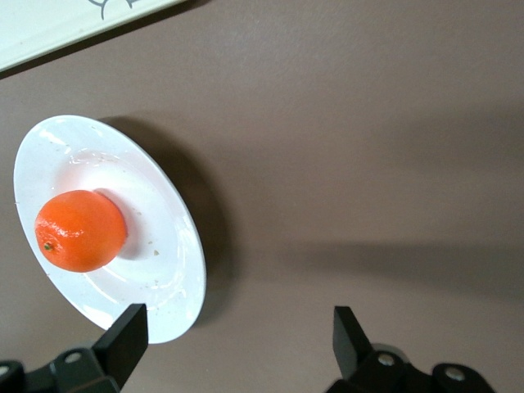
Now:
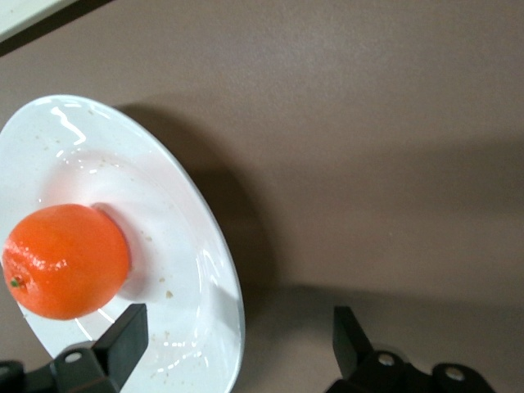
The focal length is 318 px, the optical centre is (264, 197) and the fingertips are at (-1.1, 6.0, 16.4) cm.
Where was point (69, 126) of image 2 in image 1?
[74, 135]
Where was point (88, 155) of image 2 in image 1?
[90, 154]
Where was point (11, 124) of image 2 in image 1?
[30, 134]
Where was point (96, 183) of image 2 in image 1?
[97, 174]
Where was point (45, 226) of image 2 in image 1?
[64, 207]
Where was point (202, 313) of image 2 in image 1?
[180, 263]
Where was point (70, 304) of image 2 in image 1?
[87, 260]
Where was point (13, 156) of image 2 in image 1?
[33, 156]
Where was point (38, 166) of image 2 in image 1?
[52, 162]
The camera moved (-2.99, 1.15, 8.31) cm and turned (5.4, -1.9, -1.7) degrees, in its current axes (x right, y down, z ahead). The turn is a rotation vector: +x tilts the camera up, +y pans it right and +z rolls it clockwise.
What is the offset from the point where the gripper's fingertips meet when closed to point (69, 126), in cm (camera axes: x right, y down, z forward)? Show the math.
In image 1: (74, 135)
Lens distortion: small
With the camera's turn undone = (74, 135) rotated by (-5.4, 1.9, 1.7) degrees = (92, 161)
Disparity in y = 161 − 126 = 35 px
Pixels from centre = 161 − 197 = -36 px
Depth = (focal length × move down − pixels from centre × move ahead) / disparity = (318 × 1.15 − (-36) × 8.31) / 35 = (365.7 − (-299.16)) / 35 = 664.86 / 35 = 19.0 cm
Right of the camera ≈ -11.8 cm
Down from the camera ≈ -4.3 cm
Offset = (right, down, depth) − fingertips = (-11.8, -4.3, 19.0) − (-1.1, 6.0, 16.4) = (-10.7, -10.3, 2.6) cm
Between the fingers? no
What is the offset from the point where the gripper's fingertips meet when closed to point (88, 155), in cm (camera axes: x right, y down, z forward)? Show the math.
In image 1: (90, 154)
Lens distortion: small
With the camera's turn undone = (90, 154) rotated by (-5.4, 1.9, 1.7) degrees = (106, 180)
Disparity in y = 180 − 155 = 25 px
Pixels from centre = 180 − 197 = -17 px
Depth = (focal length × move down − pixels from centre × move ahead) / disparity = (318 × 1.15 − (-17) × 8.31) / 25 = (365.7 − (-141.27)) / 25 = 506.97 / 25 = 20.3 cm
Right of the camera = (x − centre x) × depth / focal length = (88 − 264) × 20.3 / 318 = -11.2 cm
Down from the camera = (y − centre y) × depth / focal length = (155 − 197) × 20.3 / 318 = -2.7 cm
Offset = (right, down, depth) − fingertips = (-11.2, -2.7, 20.3) − (-1.1, 6.0, 16.4) = (-10.1, -8.7, 3.9) cm
Between the fingers? no
